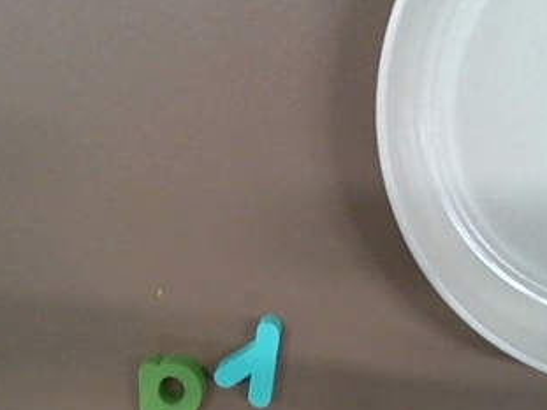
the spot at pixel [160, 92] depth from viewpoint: 0.243 meters
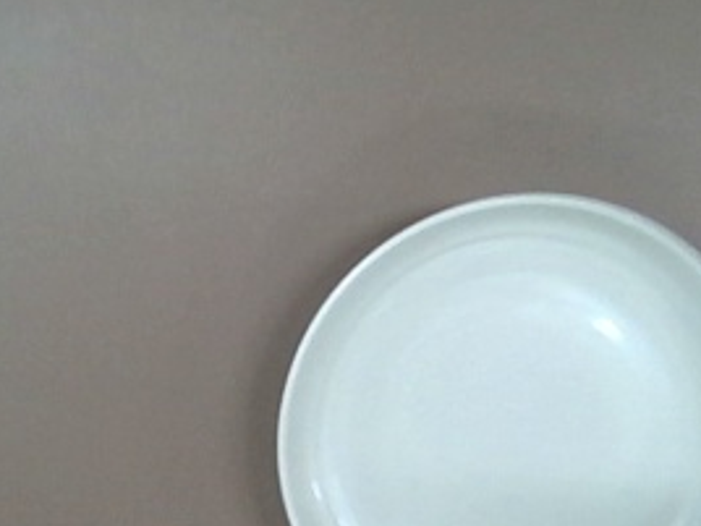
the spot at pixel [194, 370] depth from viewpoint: 0.421 meters
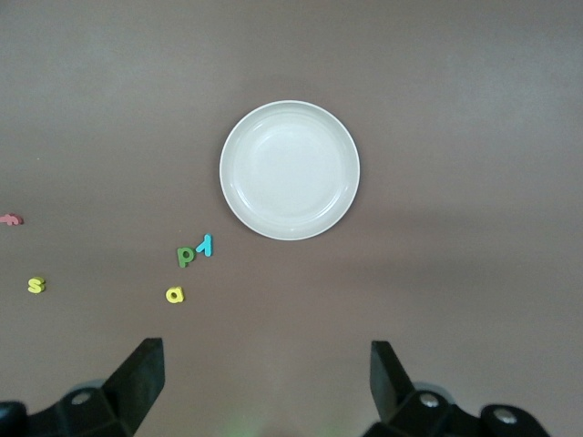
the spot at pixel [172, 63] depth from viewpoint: 0.481 meters
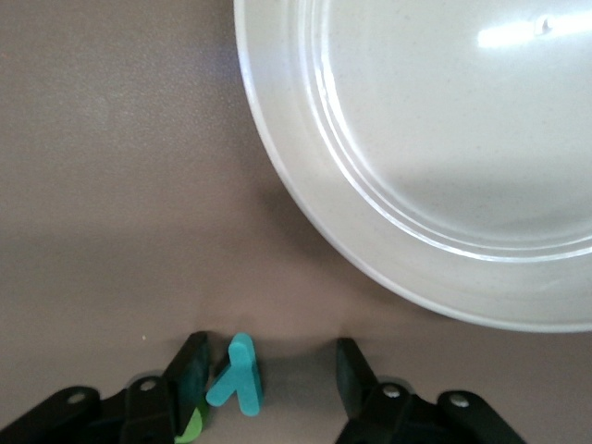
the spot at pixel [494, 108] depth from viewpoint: 0.125 meters
